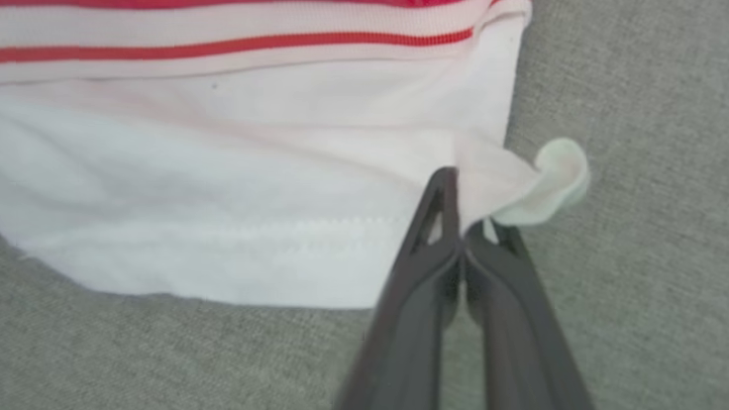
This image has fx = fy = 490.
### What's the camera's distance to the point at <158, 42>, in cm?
Close to 14.4 cm.

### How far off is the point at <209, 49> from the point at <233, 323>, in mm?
About 77 mm.

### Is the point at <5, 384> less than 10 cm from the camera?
nope

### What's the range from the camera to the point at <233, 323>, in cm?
I'd estimate 14.1 cm.

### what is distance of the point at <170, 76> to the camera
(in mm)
I'd say 143 mm.

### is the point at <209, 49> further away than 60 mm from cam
yep

